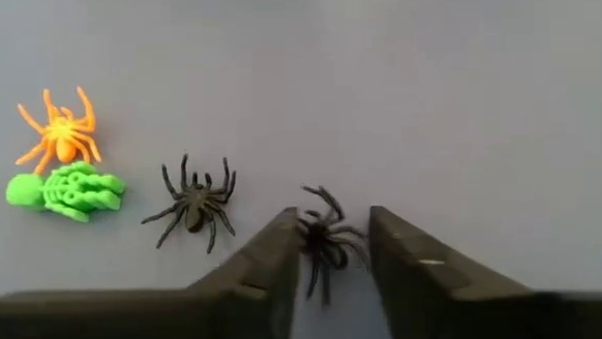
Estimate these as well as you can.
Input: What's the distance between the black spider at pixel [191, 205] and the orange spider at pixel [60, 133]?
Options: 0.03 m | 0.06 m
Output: 0.06 m
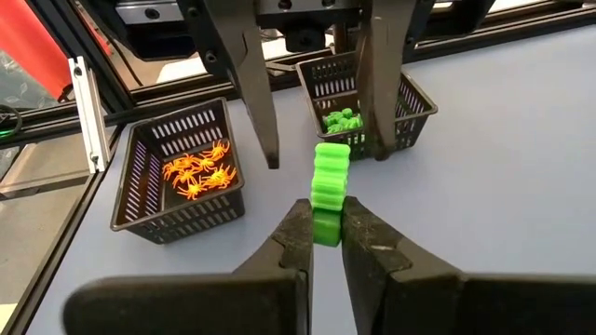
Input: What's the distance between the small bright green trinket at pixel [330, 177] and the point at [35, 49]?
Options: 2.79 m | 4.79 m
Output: 2.79 m
